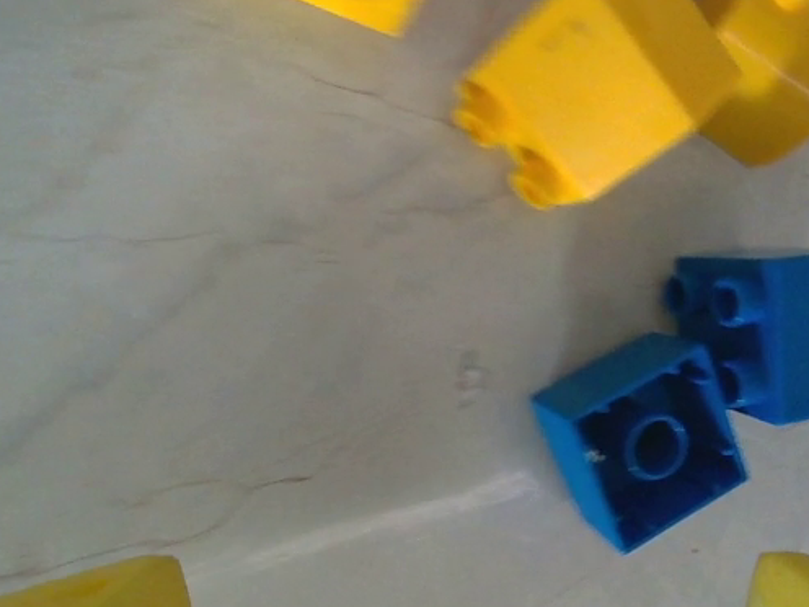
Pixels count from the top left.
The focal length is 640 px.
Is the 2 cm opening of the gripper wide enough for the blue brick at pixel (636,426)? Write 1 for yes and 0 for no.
0

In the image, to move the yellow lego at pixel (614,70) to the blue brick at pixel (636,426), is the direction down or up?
Down

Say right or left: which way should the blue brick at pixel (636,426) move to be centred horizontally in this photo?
Left

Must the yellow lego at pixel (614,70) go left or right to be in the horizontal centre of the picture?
Left

